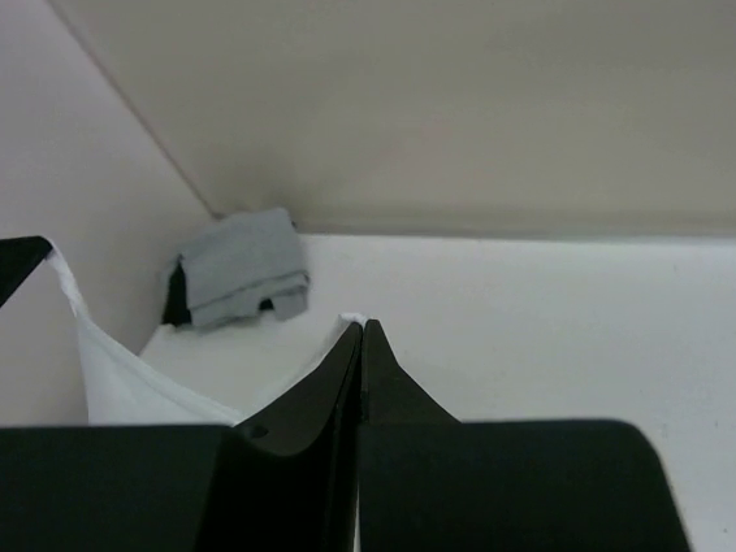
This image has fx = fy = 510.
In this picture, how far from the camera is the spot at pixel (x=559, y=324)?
Approximately 0.607 m.

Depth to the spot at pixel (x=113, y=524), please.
Maybe 0.031 m.

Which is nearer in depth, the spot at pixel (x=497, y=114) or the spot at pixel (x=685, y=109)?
Looks like the spot at pixel (x=685, y=109).

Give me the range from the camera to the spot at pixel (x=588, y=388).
Close to 0.543 m.

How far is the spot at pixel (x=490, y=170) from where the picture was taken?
0.674 m or so.

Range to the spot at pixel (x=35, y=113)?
0.748 m.

